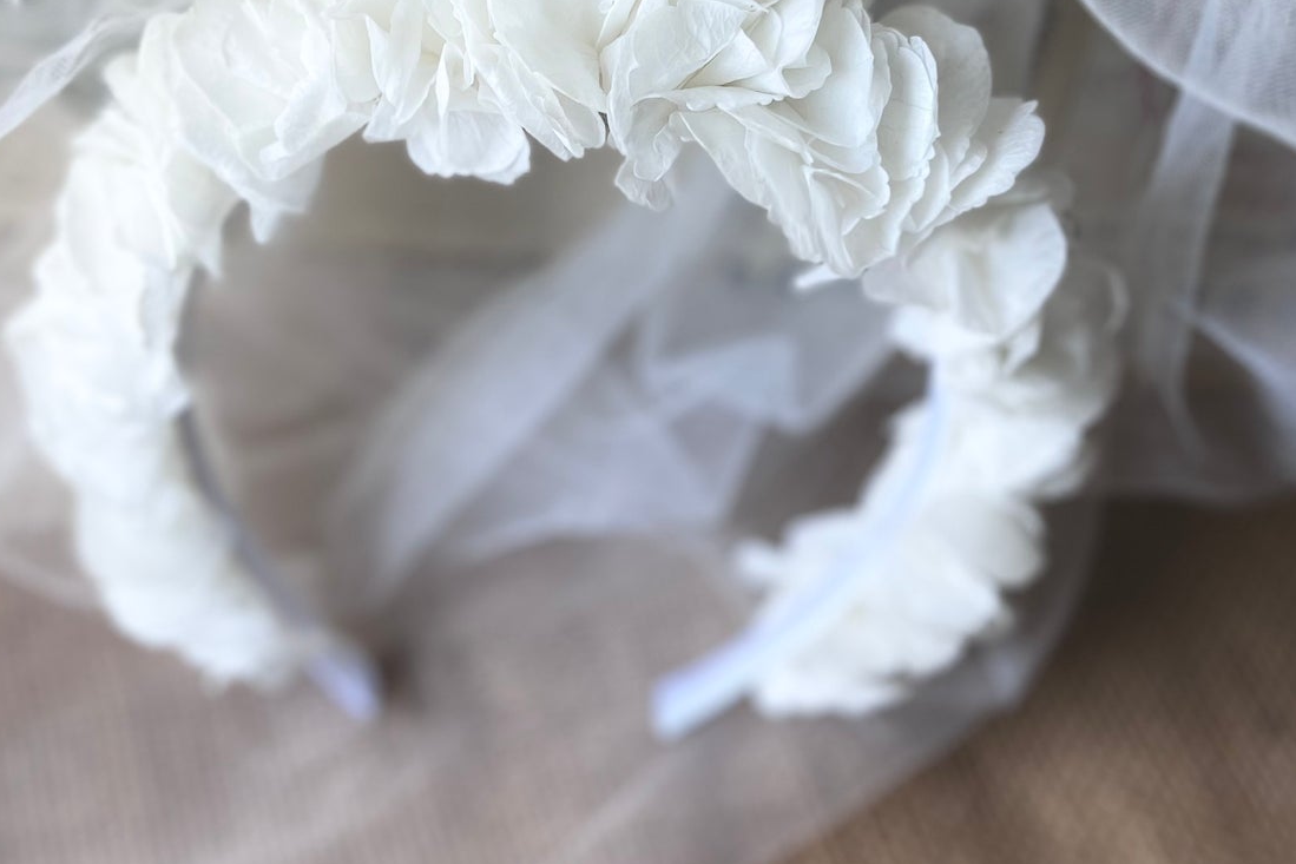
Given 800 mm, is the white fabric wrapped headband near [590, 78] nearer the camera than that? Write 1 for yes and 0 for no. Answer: 1
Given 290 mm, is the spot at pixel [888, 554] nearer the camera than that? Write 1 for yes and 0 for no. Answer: 0
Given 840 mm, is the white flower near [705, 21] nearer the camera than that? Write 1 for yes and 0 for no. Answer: 1
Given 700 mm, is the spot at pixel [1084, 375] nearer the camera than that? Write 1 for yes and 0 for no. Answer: 1
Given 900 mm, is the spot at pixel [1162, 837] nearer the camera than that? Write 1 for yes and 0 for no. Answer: 1
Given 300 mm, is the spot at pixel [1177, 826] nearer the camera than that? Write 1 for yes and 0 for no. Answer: 0
